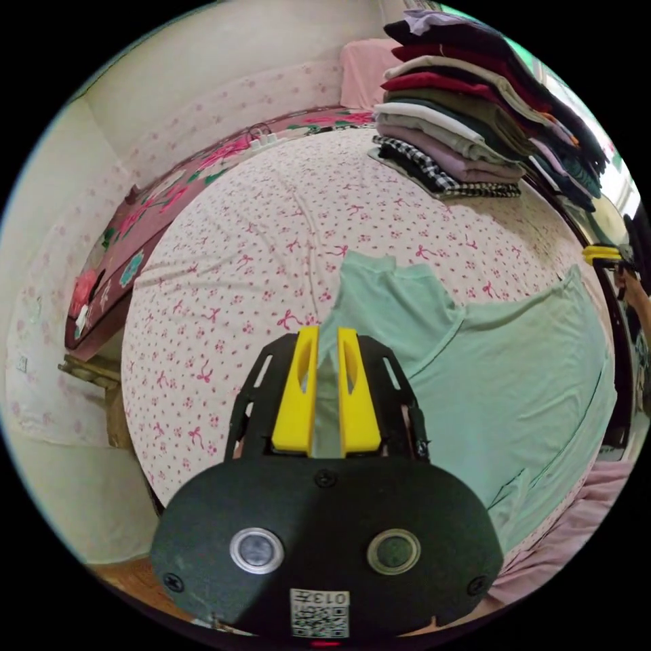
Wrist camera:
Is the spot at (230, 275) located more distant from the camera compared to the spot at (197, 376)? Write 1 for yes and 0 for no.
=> 1
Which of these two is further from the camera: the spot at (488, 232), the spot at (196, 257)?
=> The spot at (196, 257)
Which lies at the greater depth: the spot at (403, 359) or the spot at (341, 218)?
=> The spot at (341, 218)
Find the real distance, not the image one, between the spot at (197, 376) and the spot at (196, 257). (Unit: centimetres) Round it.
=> 21 cm
